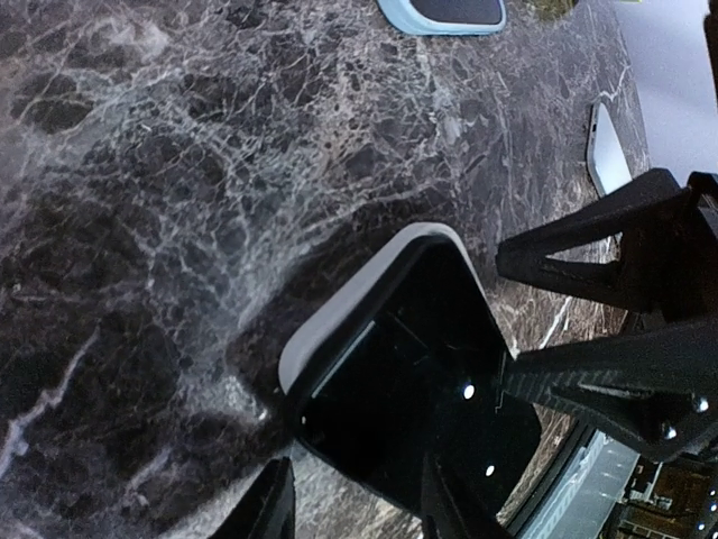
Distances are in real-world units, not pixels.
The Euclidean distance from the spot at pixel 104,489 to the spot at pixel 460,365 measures one hundred ten millimetres.
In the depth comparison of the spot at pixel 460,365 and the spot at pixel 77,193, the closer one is the spot at pixel 77,193.
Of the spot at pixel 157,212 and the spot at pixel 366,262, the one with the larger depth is the spot at pixel 366,262.
